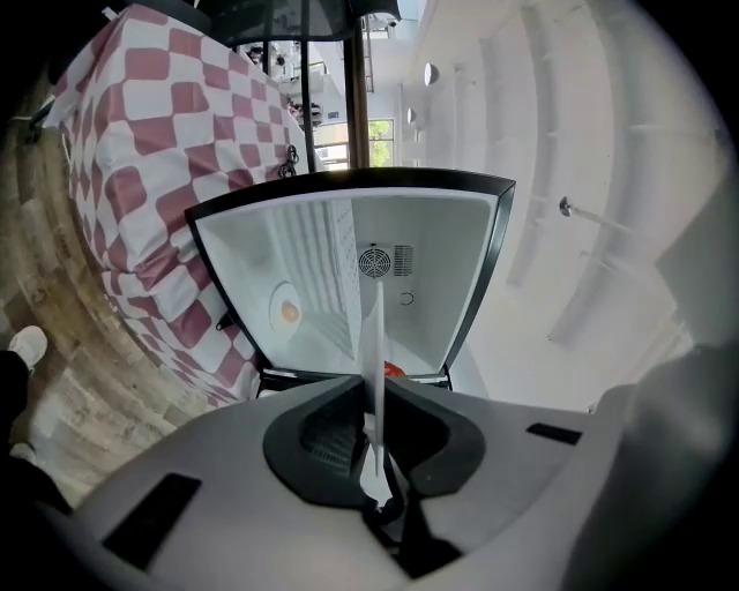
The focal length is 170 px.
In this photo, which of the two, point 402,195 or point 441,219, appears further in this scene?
point 441,219

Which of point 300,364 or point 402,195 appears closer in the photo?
point 402,195

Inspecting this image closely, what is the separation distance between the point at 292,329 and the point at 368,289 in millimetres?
247

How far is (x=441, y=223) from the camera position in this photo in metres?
0.317

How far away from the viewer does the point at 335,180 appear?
16.6 centimetres

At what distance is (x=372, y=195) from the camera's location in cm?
17.5

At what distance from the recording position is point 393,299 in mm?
514

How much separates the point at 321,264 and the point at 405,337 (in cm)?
30.0

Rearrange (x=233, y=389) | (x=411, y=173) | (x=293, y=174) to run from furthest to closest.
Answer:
1. (x=293, y=174)
2. (x=233, y=389)
3. (x=411, y=173)

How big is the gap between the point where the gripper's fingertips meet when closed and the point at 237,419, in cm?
8.5

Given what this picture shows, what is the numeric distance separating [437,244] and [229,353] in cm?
50.5

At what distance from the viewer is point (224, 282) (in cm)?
25.5

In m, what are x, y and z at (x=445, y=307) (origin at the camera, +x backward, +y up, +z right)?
(-0.329, -0.027, 0.151)

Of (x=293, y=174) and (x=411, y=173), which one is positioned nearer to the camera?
(x=411, y=173)

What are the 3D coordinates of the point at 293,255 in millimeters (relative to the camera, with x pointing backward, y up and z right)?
(-438, 103, -201)

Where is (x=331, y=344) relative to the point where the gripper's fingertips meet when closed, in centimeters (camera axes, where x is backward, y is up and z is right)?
(-34.0, -8.2, -10.7)

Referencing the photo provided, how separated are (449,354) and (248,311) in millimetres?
421

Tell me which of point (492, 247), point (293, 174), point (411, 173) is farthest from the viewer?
point (293, 174)

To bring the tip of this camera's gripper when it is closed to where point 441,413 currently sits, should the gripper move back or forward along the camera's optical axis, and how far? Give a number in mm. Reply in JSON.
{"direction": "back", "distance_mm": 48}

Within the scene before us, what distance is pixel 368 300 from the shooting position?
51.7 cm

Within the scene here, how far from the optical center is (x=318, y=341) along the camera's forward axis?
45.9 cm

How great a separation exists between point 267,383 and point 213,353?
0.172m

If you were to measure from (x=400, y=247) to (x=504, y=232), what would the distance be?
259 millimetres

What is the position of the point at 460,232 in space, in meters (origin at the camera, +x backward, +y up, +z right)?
(-0.251, 0.098, 0.145)

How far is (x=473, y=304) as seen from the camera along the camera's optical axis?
0.250 meters

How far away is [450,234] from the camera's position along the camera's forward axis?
286mm

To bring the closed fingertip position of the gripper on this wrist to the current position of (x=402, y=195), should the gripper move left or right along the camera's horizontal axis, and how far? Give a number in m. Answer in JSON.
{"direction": "right", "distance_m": 0.028}
